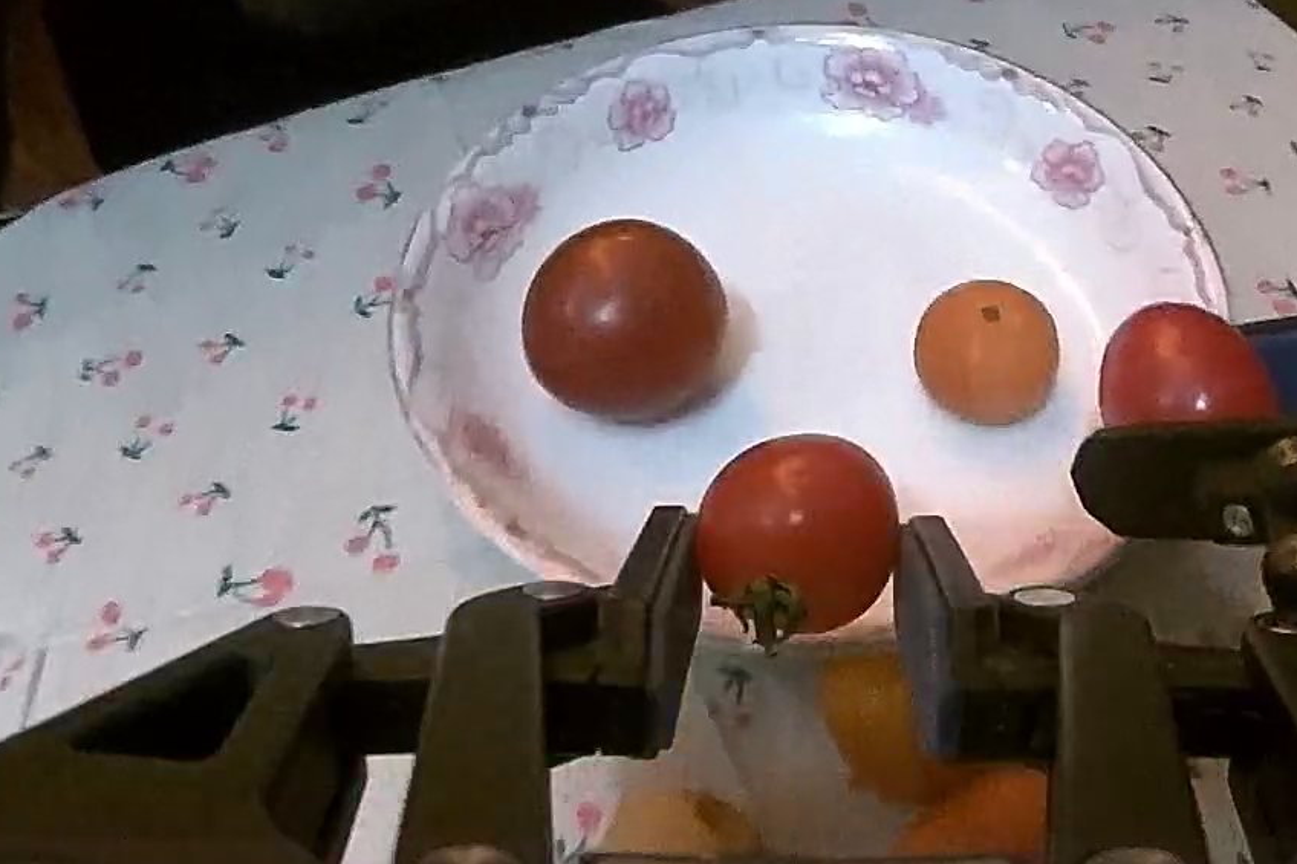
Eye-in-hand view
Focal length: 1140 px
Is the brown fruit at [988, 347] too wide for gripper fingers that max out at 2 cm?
yep

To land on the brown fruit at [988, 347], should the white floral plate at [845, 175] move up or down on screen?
down

